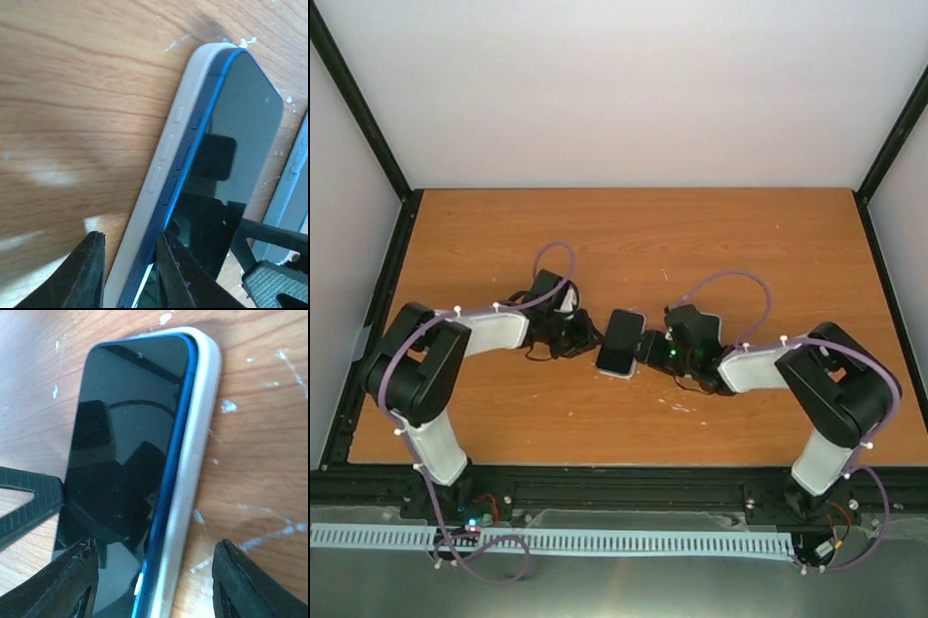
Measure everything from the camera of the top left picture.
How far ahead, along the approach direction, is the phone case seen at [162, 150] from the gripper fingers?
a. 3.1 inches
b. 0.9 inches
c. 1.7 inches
b
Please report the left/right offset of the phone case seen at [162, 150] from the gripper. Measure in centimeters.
1.3 centimeters to the right.
